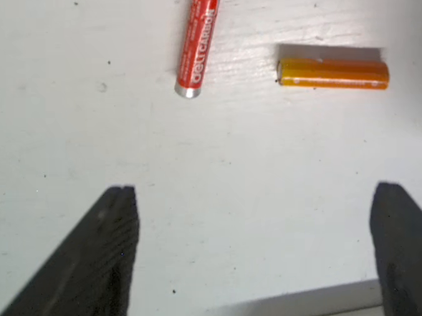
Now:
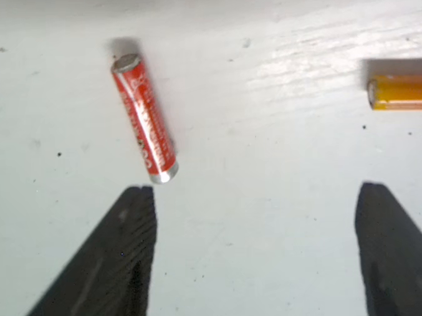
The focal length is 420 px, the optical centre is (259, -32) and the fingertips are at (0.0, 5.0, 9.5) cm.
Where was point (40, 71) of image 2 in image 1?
out of view
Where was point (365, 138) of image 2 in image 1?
[277, 91]
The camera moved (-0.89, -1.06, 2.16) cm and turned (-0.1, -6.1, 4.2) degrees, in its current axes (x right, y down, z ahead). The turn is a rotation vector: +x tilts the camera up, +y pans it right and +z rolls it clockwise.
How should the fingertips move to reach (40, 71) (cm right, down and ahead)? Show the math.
Match in image 1: out of view, so can't triangulate
Depth by eye: about 13.9 cm
Right of the camera: about -7.3 cm
Down from the camera: about 3.2 cm
Offset = (right, down, depth) - fingertips = (-7.3, 3.2, 13.9) - (0.0, 5.0, 9.5) = (-7.3, -1.8, 4.4) cm
Would closing now pinch that exact spot? no
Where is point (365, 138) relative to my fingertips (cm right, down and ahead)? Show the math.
Match in image 1: (277, 91)
Lens distortion: small
Without the rotation = (277, 91) rotated by (0.1, 6.1, -4.2) degrees = (331, 88)
Disparity in y = 88 - 138 = -50 px
Pixels from centre = 88 - (-32) = 120 px
Depth = (focal length * move down - pixels from centre * move ahead) / disparity = (420 * (-1.06) - 120 * 2.16) / (-50) = (-445.2 - 259.2) / (-50) = -704.4 / (-50) = 14.1 cm
Right of the camera: about 3.5 cm
Down from the camera: about 5.3 cm
Offset = (right, down, depth) - fingertips = (3.5, 5.3, 14.1) - (0.0, 5.0, 9.5) = (3.5, 0.3, 4.6) cm
Would closing now pinch that exact spot? no
